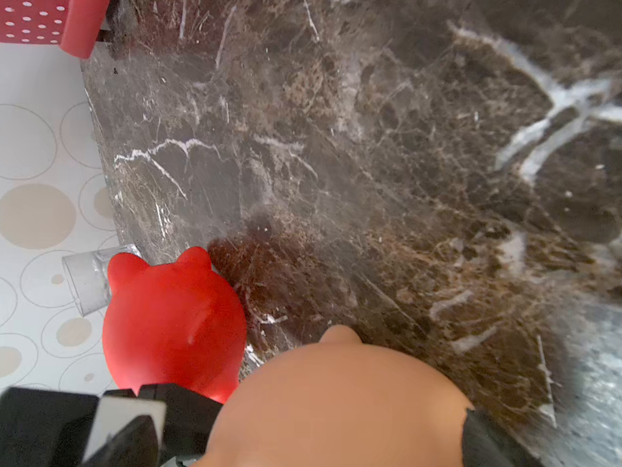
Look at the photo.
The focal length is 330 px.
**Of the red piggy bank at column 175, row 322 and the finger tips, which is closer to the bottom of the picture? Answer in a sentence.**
The finger tips are nearer the bottom of the picture than the red piggy bank at column 175, row 322.

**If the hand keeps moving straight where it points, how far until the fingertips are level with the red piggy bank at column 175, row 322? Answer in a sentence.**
Only counting the approach direction, the red piggy bank at column 175, row 322 is forward of the fingertip plane by 12.0 centimetres.

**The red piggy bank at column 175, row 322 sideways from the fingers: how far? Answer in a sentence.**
The left-right offset of the red piggy bank at column 175, row 322 with respect to the end effector is 9.3 centimetres left.

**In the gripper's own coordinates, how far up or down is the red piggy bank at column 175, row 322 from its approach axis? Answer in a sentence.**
The gripper's vertical error to the red piggy bank at column 175, row 322, expressed in its own frame, is 6.3 centimetres down.

